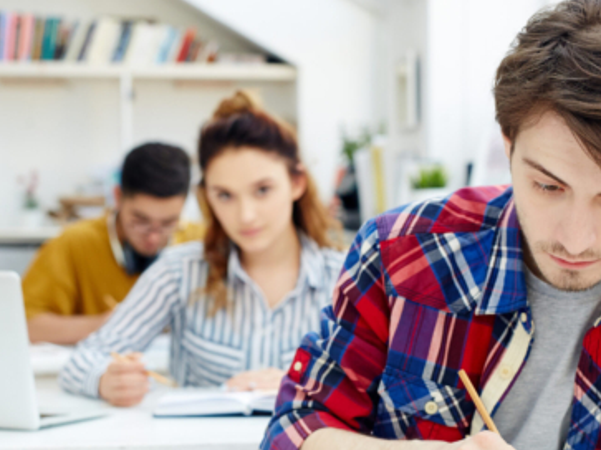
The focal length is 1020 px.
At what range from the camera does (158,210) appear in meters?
3.00

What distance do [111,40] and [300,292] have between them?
294 cm

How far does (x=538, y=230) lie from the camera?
45.0 inches

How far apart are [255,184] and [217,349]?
37 centimetres

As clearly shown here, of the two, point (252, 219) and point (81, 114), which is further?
point (81, 114)

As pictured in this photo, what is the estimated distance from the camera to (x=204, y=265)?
2.25m

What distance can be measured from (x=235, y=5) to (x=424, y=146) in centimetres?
161

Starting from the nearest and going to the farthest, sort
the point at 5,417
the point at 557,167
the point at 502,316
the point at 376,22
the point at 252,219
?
the point at 557,167
the point at 502,316
the point at 5,417
the point at 252,219
the point at 376,22

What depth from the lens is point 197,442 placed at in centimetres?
159

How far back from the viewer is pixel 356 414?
4.24ft

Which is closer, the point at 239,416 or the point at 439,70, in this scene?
the point at 239,416

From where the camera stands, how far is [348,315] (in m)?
1.32

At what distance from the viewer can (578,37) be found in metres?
1.08

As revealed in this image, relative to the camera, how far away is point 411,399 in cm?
129

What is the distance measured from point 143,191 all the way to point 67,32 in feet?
7.11

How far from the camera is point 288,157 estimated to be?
226 centimetres

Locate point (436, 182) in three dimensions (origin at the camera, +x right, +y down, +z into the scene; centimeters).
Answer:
(42, -13, 322)

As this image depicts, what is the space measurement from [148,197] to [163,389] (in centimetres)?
95

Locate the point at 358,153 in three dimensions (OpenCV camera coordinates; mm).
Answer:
(230, -285, 4093)

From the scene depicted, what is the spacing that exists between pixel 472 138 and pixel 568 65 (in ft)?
7.83

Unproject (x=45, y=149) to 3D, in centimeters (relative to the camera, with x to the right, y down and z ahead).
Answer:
(-126, -37, 508)

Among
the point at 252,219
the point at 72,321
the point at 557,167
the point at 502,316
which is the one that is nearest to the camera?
the point at 557,167

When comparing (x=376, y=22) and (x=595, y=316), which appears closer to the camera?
(x=595, y=316)
